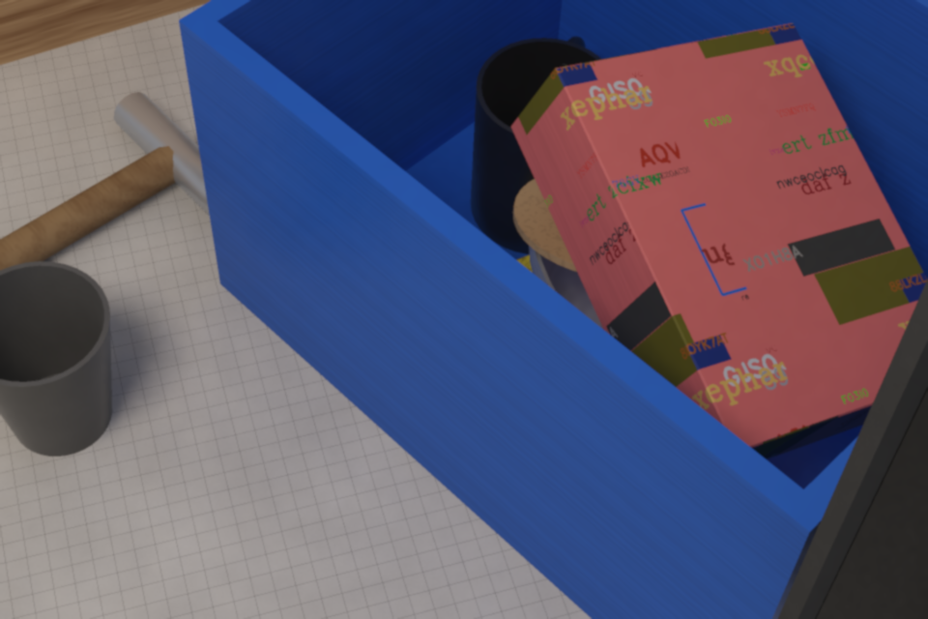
1. How far back from the lens is the hammer at pixel (116,189)? (Unit: mm) Answer in JSON.
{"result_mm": 981}
2. In this picture, how far from the camera is the box at pixel (728,229)? (Unit: mm) Answer in JSON.
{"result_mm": 761}
3. What distance separates the point at (155,183) from the camera? (Unit: mm) Answer in JSON.
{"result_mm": 993}
